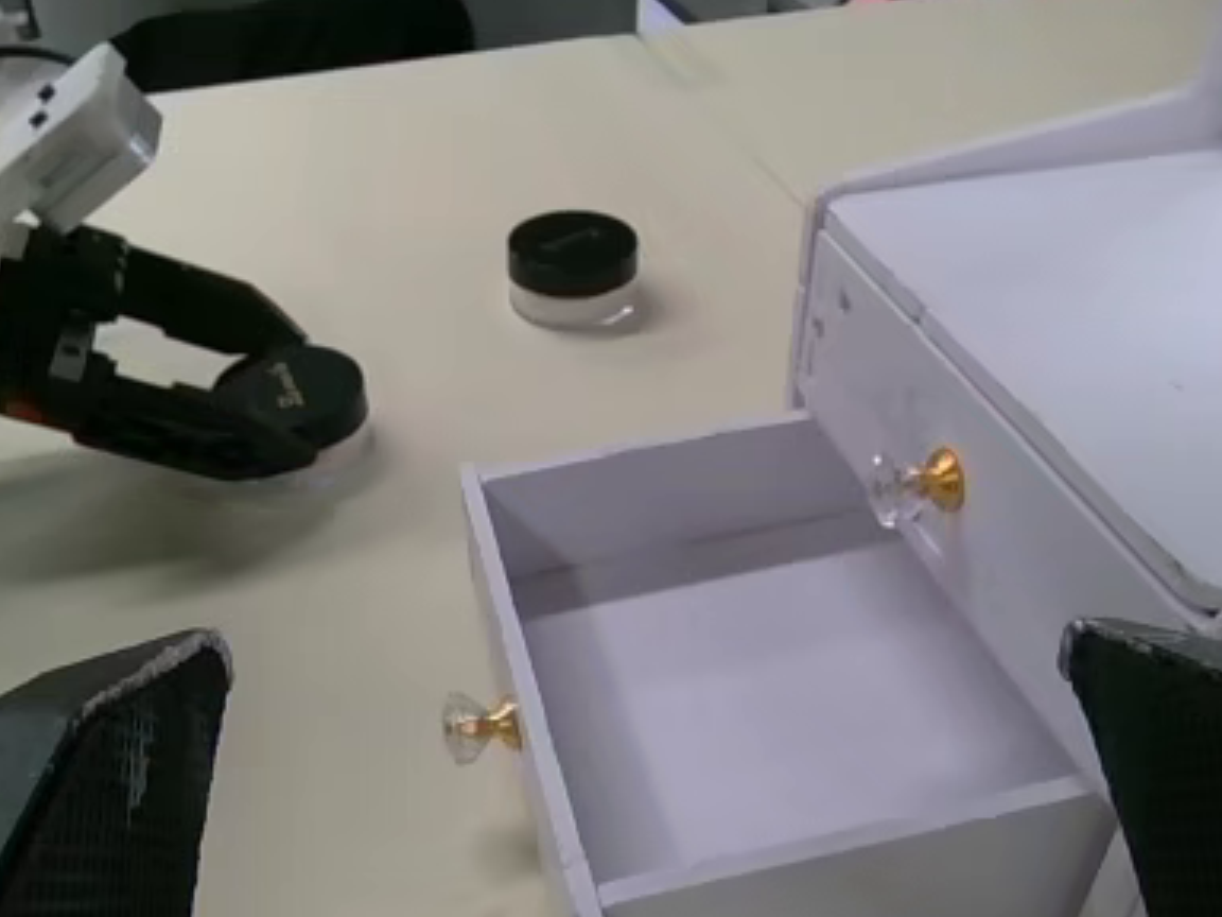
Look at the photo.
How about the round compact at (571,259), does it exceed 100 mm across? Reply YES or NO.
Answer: NO
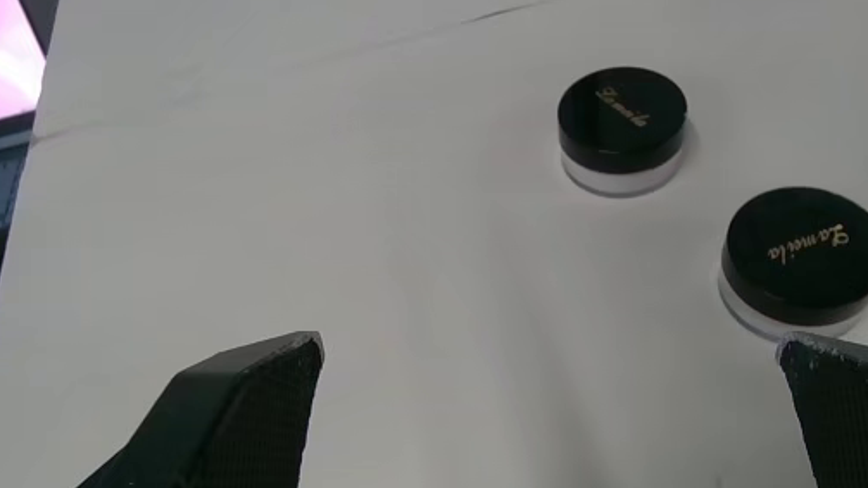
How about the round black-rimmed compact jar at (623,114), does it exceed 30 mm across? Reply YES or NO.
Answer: YES
